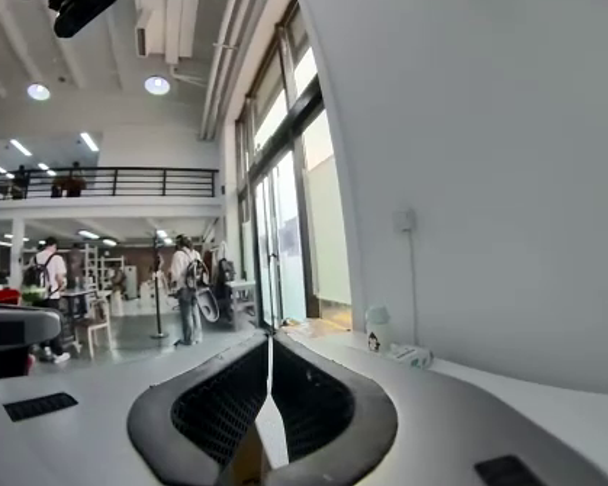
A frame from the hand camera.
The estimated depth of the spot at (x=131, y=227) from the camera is 3959 mm.
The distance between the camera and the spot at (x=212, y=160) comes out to 4851 mm.
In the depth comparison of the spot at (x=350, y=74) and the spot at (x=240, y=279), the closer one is the spot at (x=350, y=74).
